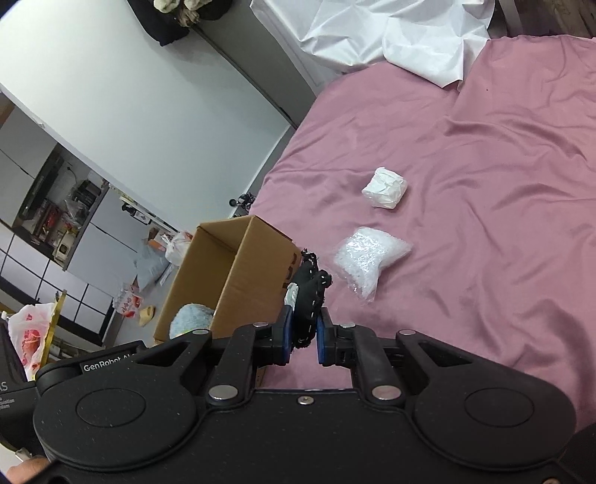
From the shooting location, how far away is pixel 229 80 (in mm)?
1350

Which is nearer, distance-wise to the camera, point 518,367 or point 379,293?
point 518,367

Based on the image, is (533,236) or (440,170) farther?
(440,170)

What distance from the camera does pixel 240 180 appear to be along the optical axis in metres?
1.518

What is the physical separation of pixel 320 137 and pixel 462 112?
278mm

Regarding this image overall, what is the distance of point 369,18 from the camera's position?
531 mm

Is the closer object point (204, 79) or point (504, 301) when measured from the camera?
point (504, 301)

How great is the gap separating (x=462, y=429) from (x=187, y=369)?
6.9cm

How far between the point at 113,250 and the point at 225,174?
1.451 m

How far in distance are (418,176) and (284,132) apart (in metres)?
1.526

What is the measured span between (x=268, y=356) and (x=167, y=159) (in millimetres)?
1398

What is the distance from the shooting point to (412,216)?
11.07 inches

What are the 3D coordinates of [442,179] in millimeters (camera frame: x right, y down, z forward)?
(151, -72, 274)

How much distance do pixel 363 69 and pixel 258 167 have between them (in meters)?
1.120

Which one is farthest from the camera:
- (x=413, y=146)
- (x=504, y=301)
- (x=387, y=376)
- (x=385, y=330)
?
(x=413, y=146)

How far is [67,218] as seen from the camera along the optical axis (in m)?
1.799

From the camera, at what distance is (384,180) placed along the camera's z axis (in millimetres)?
297

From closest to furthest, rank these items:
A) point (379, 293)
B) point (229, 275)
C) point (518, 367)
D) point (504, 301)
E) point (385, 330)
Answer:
point (518, 367)
point (504, 301)
point (385, 330)
point (379, 293)
point (229, 275)

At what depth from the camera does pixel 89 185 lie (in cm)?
196.8

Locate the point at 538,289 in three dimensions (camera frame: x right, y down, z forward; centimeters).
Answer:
(17.7, 3.4, 15.4)

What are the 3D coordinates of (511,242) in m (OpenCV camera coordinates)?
(0.175, -0.002, 0.189)

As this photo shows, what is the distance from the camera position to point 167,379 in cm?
5.7

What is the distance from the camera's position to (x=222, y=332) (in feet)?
0.908
